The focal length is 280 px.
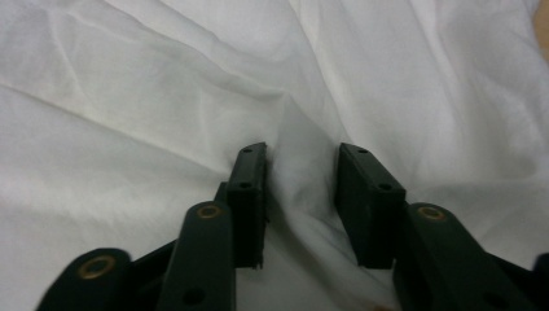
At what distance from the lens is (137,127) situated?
0.455 ft

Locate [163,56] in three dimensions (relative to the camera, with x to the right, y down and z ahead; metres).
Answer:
(-0.061, -0.056, 0.156)

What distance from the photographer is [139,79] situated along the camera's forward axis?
150 mm

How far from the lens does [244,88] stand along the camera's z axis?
0.479ft

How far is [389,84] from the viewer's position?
145 millimetres

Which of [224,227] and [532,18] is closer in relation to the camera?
[224,227]

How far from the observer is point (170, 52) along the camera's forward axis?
0.516ft

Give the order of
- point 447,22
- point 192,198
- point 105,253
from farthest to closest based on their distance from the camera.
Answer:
point 447,22 > point 192,198 > point 105,253

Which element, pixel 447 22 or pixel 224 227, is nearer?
pixel 224 227

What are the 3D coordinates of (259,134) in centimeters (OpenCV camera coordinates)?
(-0.6, -1.0, 13.2)

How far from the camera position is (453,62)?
15.3 centimetres

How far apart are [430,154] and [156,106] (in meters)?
0.133

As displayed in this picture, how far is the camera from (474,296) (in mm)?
48

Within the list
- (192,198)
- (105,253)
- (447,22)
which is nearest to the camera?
(105,253)

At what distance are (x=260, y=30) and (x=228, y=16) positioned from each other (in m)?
0.023

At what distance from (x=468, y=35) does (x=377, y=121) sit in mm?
82

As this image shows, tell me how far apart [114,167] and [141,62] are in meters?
0.063

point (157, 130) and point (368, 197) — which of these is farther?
point (157, 130)

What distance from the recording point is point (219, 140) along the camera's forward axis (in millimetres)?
132

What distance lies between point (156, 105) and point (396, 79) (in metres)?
0.125

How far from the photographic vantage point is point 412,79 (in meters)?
0.145

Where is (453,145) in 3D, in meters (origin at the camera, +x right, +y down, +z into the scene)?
(0.081, -0.005, 0.125)

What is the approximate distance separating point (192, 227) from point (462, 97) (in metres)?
0.145
